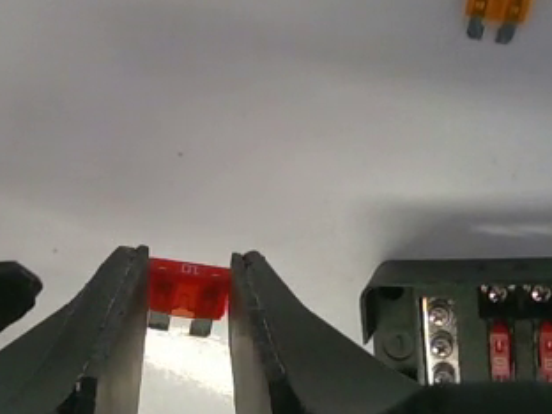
1. Point 275,319 is how far from the camera in meters? Just the number.
0.103
2. Now find how far point 291,317 is from point 551,59. (in meters) Just the number.
0.162
3. What is the Euclidean distance between point 275,319 and point 153,190 in meters? Just the number.
0.176
